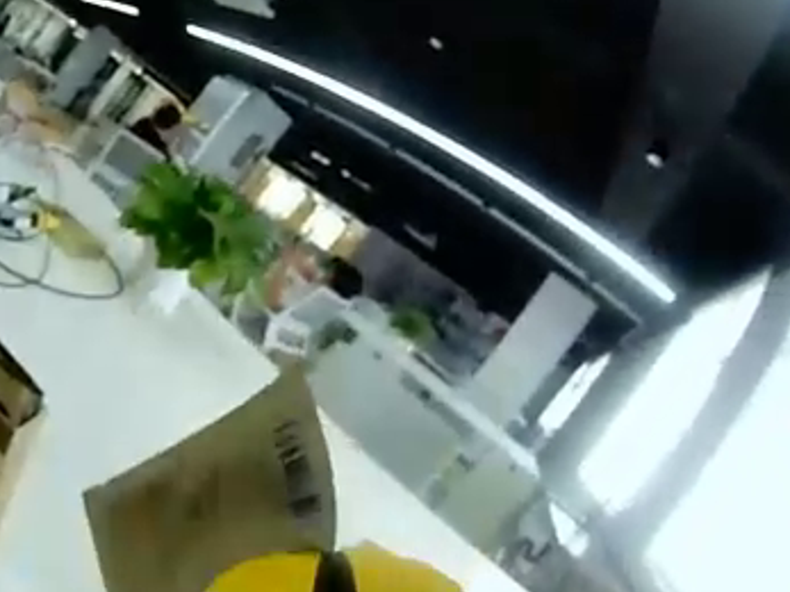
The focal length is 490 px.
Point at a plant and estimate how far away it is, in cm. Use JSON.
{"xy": [208, 235], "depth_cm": 94.4}
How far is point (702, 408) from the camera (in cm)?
221.6
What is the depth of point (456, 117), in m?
3.826
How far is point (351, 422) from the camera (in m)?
1.352
